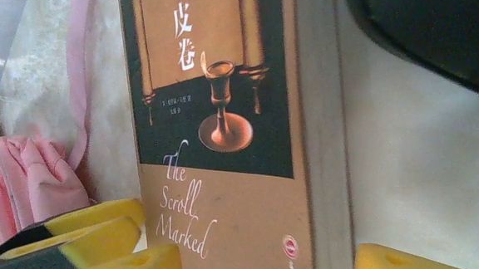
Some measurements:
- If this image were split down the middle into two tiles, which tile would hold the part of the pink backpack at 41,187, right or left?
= left
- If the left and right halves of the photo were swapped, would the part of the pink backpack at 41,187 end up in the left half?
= no
